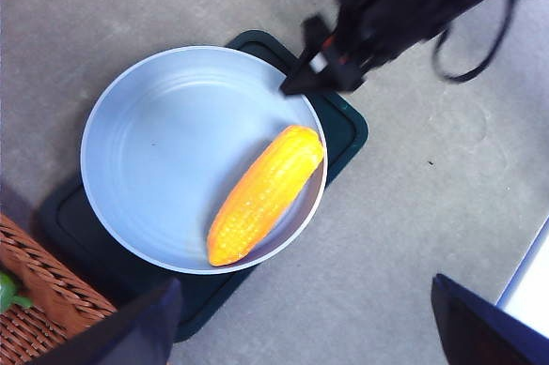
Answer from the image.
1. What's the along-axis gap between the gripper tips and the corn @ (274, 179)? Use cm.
23 centimetres.
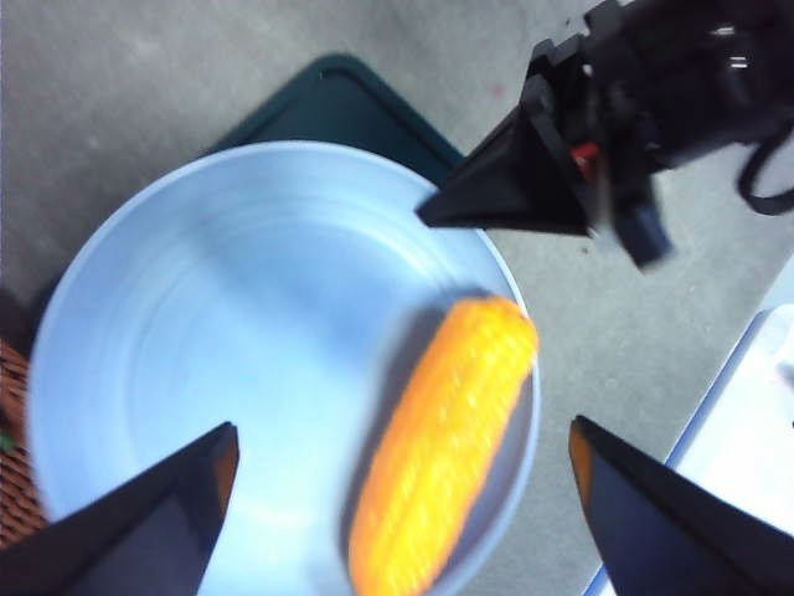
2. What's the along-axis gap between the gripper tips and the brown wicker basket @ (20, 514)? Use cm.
12 centimetres.
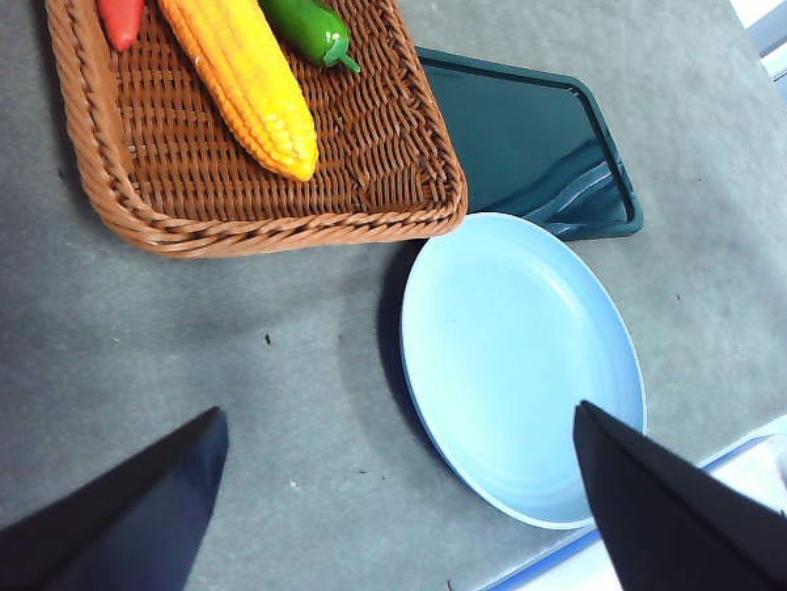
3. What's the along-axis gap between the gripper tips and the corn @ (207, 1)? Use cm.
22 centimetres.
